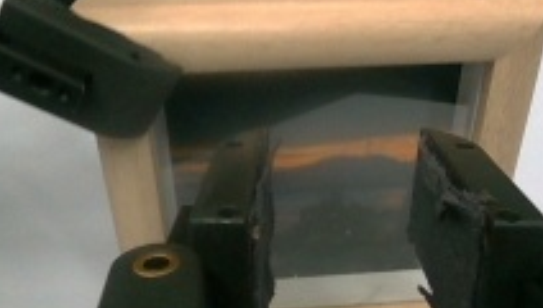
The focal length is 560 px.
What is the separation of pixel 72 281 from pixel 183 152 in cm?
9.5

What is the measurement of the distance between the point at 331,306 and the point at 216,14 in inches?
4.10

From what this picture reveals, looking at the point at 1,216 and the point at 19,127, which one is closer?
the point at 1,216

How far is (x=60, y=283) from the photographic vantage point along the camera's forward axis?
0.221 m

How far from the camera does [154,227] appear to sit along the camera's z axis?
0.533ft

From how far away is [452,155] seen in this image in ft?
0.303

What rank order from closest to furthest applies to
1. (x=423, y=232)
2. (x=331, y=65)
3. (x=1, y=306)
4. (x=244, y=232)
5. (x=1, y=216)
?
(x=244, y=232), (x=423, y=232), (x=331, y=65), (x=1, y=306), (x=1, y=216)

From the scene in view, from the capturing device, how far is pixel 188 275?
68 millimetres

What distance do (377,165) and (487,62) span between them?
0.044 metres

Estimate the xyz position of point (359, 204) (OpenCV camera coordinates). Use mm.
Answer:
(27, 15, 172)

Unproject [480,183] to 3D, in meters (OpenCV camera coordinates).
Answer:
(0.032, 0.004, 0.083)

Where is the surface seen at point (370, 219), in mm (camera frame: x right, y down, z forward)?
(31, 20, 174)

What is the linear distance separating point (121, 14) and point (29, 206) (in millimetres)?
149

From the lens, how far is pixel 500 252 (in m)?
0.074

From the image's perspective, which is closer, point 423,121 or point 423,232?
point 423,232

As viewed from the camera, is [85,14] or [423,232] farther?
[85,14]

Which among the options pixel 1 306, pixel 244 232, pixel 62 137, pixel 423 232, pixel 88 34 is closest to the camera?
pixel 244 232

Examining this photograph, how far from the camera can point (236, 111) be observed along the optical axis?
155 mm

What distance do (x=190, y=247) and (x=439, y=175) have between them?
0.043 meters

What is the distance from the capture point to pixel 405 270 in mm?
182

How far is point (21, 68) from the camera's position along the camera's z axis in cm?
12.4

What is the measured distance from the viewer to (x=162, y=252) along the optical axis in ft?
0.238

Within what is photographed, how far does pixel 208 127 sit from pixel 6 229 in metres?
0.133
